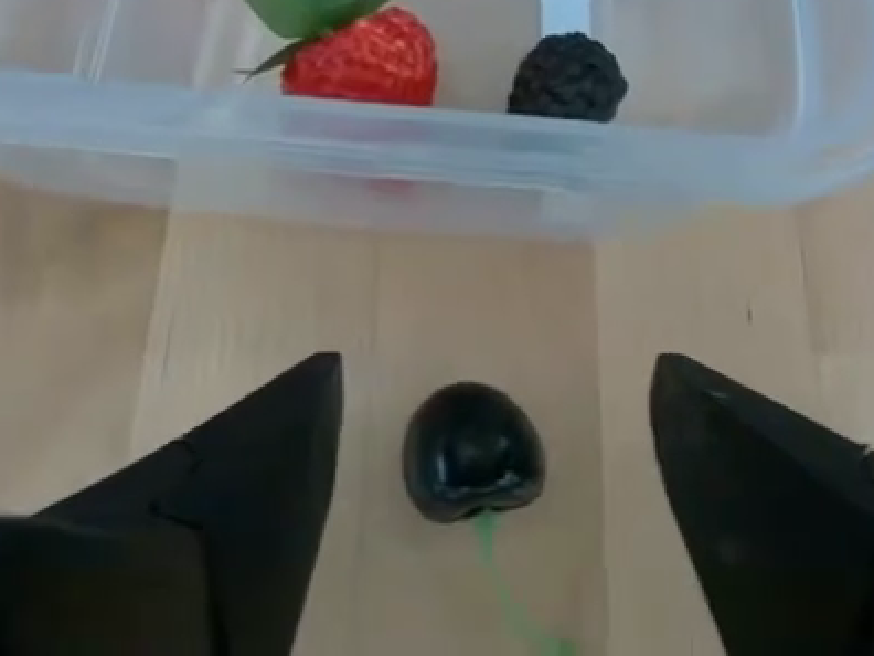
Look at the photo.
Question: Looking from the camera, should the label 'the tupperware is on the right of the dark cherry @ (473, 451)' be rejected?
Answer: No.

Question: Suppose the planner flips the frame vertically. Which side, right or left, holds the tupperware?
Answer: Right.

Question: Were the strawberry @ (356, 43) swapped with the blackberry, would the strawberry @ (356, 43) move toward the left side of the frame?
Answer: No.

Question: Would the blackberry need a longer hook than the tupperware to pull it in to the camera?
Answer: Yes.

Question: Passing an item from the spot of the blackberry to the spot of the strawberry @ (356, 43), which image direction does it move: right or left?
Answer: Left.

